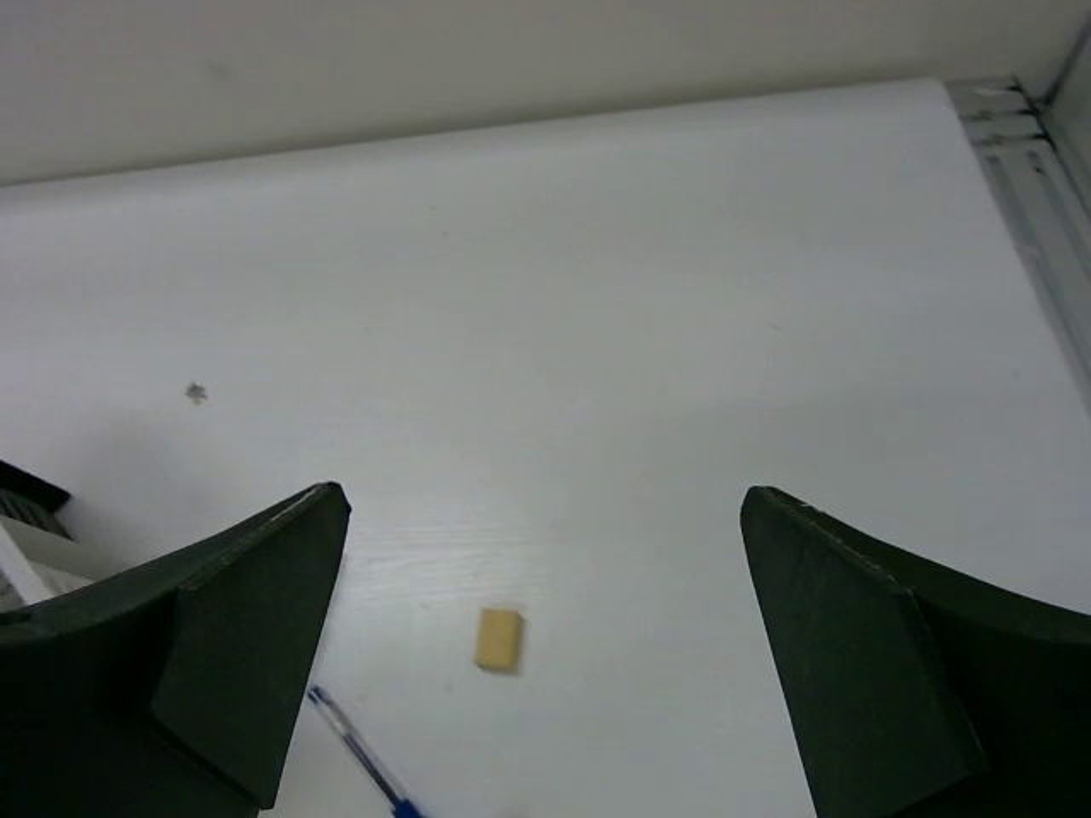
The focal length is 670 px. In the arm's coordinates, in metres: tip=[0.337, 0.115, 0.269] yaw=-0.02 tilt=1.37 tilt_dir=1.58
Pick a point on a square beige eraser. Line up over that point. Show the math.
Square beige eraser: at (502, 626)
Spot straight below the gripper: (612, 670)
Offset right in the image ≈ -0.062 m
Offset up in the image ≈ 0.023 m
Image right, in the arm's axes = (cos(yaw), sin(yaw)) = (cos(-0.02), sin(-0.02)) = (1.000, -0.020)
Image up, in the arm's axes = (-sin(yaw), cos(yaw)) = (0.020, 1.000)
Move = offset right × image right + offset up × image up = -0.062 × (1.000, -0.020) + 0.023 × (0.020, 1.000) = (-0.062, 0.024) m
Goal = tip + move = (0.337, 0.115) + (-0.062, 0.024) = (0.275, 0.139) m
Length of the move = √((-0.062)² + 0.024²) = 0.066 m
Lined up already (within 0.02 m)? 0.066 ≥ 0.02, so no
